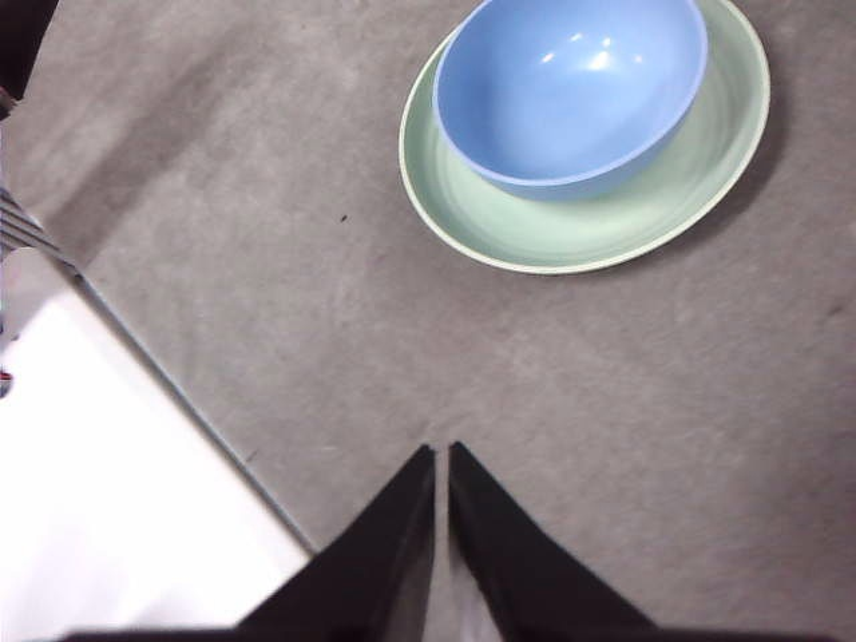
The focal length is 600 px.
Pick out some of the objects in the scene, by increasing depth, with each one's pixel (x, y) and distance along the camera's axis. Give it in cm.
light green plate: [724, 127]; 31.3 cm
blue bowl: [543, 99]; 36.5 cm

